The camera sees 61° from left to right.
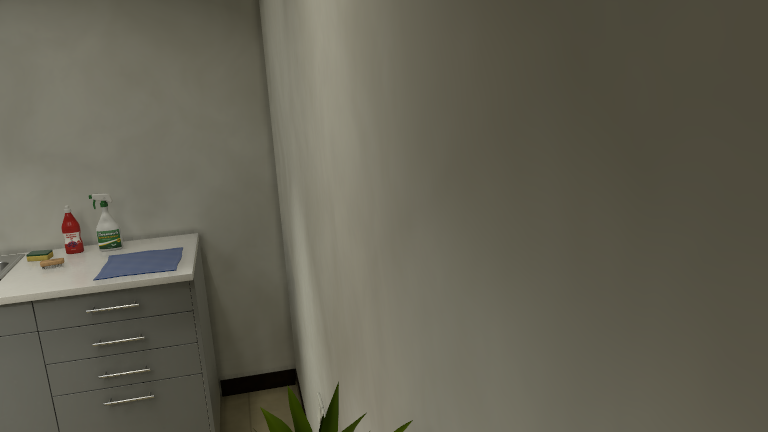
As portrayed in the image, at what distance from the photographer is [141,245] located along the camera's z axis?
122.59 inches

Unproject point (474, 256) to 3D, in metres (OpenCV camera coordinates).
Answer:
(0.073, 0.033, 0.532)

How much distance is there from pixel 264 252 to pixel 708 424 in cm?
319.1

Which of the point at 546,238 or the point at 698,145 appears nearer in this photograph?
the point at 698,145

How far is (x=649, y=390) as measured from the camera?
1.021 ft

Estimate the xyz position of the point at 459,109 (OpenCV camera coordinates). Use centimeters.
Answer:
(6.0, -8.5, 52.7)

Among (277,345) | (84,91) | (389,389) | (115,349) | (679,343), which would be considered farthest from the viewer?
(277,345)

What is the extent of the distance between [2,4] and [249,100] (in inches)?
43.75

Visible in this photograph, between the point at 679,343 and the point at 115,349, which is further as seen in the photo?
the point at 115,349

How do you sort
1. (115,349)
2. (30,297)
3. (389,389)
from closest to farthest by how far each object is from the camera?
(389,389) → (30,297) → (115,349)

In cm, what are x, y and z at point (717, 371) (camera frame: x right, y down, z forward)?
(13.3, 6.2, 26.3)

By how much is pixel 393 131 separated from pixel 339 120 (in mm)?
393

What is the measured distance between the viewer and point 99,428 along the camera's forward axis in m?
2.795

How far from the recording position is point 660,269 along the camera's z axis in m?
0.292

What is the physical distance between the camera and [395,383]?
91.2 centimetres

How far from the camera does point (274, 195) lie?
3.313 m

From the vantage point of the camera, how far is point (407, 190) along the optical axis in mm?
723

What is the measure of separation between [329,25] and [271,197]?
225.2 centimetres

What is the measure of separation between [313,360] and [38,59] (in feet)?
6.128

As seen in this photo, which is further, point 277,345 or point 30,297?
point 277,345

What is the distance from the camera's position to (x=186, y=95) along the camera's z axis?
3103 mm

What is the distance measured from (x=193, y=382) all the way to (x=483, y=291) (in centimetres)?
257.5

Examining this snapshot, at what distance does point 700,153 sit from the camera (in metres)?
0.259
